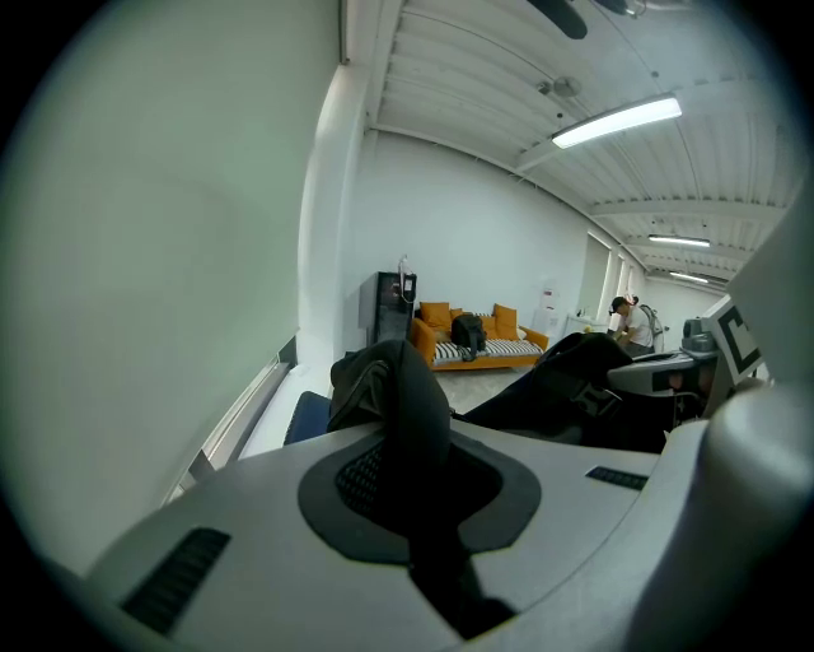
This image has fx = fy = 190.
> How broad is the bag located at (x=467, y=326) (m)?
roughly 0.33 m
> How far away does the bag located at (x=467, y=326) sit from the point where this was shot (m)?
roughly 1.83 m
